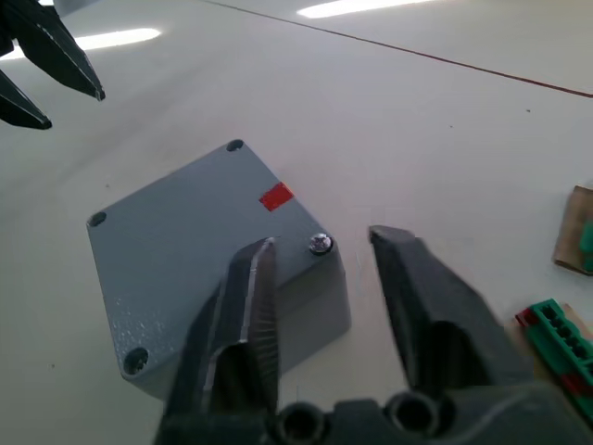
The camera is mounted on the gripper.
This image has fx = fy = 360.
What's the depth of pixel 568,97 in this frame?
approximately 21.5 centimeters
depth of pixel 447,276
approximately 7.1 centimeters
In terms of distance from the camera, by what margin does pixel 347,338 exceed pixel 415,387?
approximately 8.0 centimeters
I'm trying to figure out if pixel 187,217 or pixel 412,284 is closer to the camera. Which?
pixel 412,284
Camera-to-pixel 195,240 range?
approximately 11.9 centimeters
If you stretched a string from pixel 187,217 straight to pixel 447,276, how long would it be?
approximately 8.8 centimeters
